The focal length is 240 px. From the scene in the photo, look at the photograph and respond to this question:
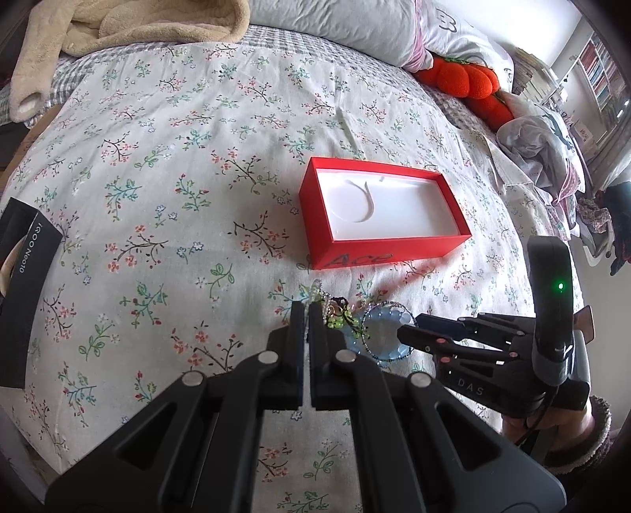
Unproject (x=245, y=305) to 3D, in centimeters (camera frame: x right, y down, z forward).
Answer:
(-5.0, 4.8, 19.6)

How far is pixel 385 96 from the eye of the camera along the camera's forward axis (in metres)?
0.40

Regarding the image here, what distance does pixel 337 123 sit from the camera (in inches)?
14.00

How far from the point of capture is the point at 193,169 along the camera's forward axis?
23.4cm

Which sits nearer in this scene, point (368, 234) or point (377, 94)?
point (368, 234)

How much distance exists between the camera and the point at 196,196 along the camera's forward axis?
22.2cm

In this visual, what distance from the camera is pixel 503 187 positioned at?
0.45 m

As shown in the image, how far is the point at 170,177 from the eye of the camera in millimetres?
221

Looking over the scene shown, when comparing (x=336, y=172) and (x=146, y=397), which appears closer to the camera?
(x=146, y=397)

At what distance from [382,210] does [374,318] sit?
109 mm

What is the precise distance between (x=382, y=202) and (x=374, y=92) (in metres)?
0.31

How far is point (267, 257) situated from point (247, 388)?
0.16 metres

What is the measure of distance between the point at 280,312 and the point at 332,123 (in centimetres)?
30.5

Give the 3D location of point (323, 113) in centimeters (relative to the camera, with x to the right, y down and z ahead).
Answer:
(3.1, -22.8, 36.6)

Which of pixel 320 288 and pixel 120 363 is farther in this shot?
pixel 320 288

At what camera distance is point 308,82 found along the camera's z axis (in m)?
0.35

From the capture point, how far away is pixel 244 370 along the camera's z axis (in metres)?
0.07
